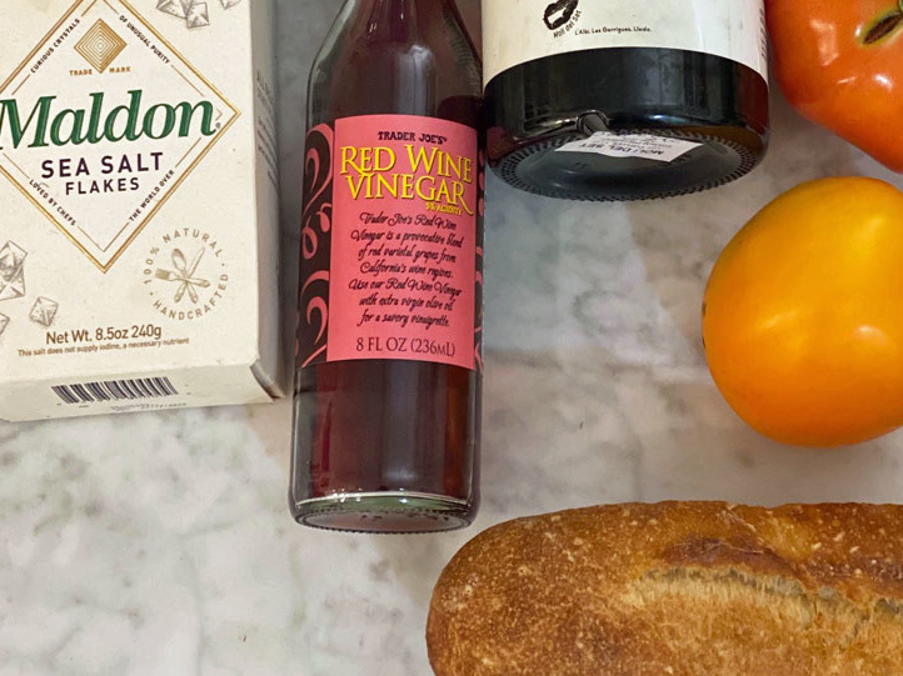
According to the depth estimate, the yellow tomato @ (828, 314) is 526 mm from the camera.
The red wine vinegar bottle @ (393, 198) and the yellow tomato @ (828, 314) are 123 mm apart.
